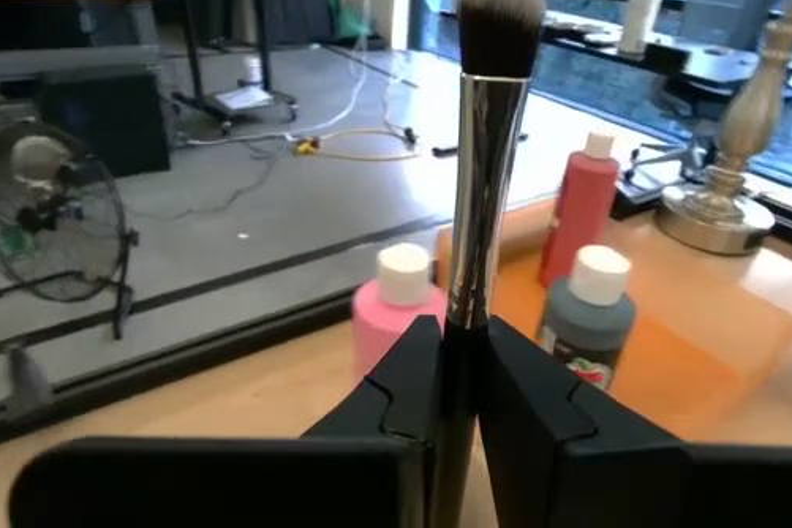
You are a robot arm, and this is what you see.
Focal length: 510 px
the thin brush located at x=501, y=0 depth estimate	6.9 cm
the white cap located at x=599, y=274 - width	2.7 cm
